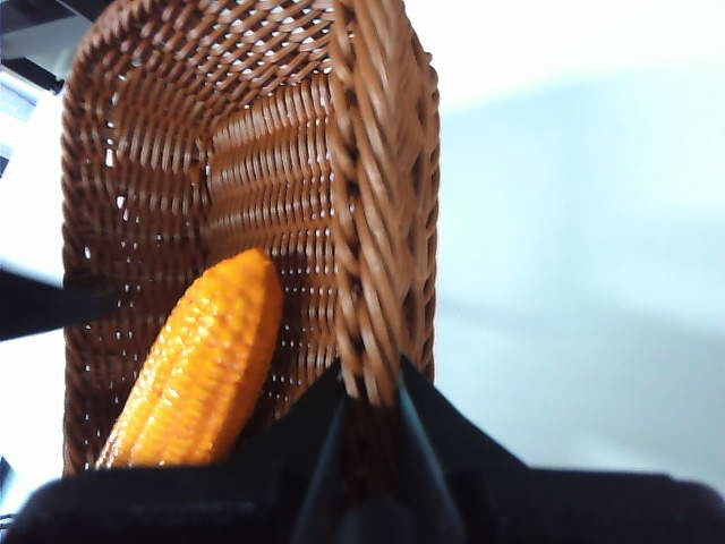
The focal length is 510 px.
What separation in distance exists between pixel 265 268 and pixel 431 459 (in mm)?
133

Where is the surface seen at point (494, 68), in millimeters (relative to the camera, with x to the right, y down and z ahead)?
(86, -141, 358)

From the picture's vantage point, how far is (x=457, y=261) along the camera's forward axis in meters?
0.324

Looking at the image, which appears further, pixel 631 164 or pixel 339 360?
pixel 631 164

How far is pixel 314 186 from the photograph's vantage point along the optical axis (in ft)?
0.688

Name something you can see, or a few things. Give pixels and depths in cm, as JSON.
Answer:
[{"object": "corn", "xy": [205, 363], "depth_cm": 18.3}]

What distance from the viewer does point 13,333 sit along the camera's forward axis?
0.650ft

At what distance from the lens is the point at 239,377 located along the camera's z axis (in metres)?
0.187

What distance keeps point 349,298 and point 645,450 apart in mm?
198

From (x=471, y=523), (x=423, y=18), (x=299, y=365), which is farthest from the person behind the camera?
(x=423, y=18)

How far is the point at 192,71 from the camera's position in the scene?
0.230 meters

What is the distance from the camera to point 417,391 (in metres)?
0.108

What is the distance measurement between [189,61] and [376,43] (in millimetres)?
143

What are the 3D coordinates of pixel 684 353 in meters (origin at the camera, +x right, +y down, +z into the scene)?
(0.147, 0.039, 0.242)

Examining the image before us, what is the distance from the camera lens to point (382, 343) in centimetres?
10.9

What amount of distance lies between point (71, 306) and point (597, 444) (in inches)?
9.73

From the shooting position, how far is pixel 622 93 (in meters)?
0.301

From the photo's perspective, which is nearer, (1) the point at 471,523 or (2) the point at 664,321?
(1) the point at 471,523
